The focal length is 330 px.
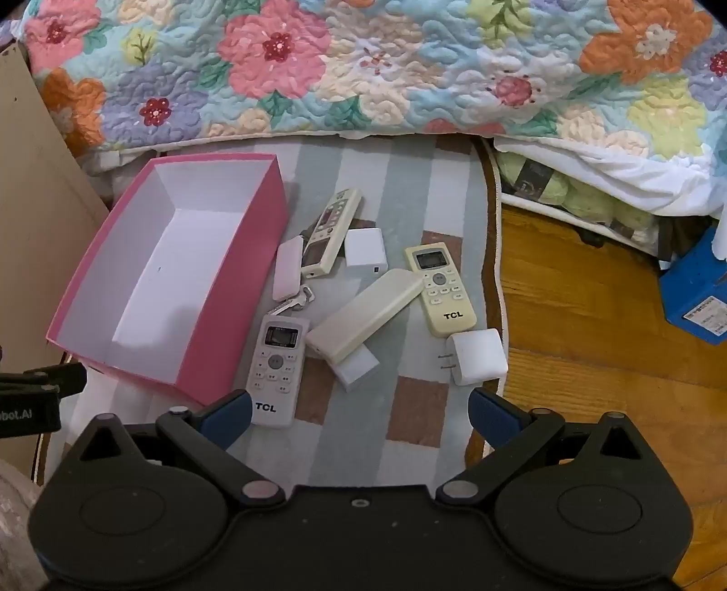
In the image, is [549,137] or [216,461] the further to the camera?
[549,137]

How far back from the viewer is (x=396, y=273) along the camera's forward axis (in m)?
0.406

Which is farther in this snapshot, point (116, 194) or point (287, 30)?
point (116, 194)

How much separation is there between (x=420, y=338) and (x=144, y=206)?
42.2 cm

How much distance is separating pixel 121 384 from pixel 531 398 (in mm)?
510

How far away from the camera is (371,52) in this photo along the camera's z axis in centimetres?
30.9

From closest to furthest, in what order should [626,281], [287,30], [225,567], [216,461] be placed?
[225,567], [216,461], [287,30], [626,281]

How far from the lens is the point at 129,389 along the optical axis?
35.3 cm

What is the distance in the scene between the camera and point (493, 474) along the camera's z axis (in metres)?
0.060

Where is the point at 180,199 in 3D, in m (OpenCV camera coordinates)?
(-0.275, -0.180, 0.450)

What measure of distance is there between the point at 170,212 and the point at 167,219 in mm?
13

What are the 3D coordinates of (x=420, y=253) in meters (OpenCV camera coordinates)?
(0.079, -0.081, 0.426)

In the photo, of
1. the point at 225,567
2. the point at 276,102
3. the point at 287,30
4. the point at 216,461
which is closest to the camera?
the point at 225,567

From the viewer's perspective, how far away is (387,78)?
33.1 cm

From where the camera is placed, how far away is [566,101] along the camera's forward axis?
285 mm

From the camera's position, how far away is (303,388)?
1.188 feet

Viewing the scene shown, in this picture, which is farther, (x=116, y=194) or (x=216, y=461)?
(x=116, y=194)

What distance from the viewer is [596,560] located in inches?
1.26

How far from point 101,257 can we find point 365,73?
400mm

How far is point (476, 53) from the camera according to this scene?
0.812 feet

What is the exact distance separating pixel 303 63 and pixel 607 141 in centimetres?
39.7

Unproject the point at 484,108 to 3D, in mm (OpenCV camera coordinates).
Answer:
(141, -234, 311)
